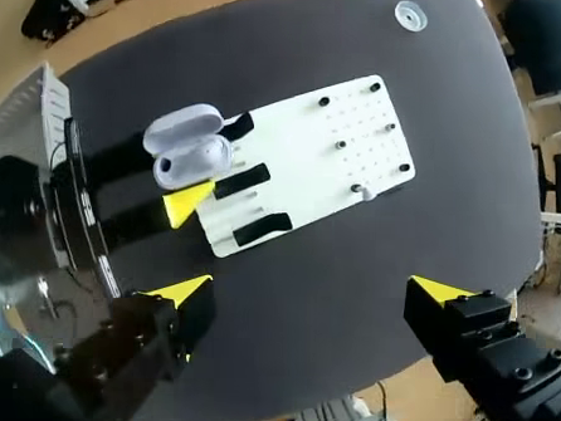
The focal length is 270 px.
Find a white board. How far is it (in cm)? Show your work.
Location: (297, 133)
Edges: (272, 104), (319, 218)
Apparent span = sqrt((319 - 272)**2 + (218 - 104)**2) = 123 px
Real span ~ 15.6 cm
Distance from the camera = focal length * real span / apparent span = 270 * 15.6 / 123 = 34.2 cm
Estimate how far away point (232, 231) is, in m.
0.31
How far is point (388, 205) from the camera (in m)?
0.36
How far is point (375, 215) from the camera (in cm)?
36.0
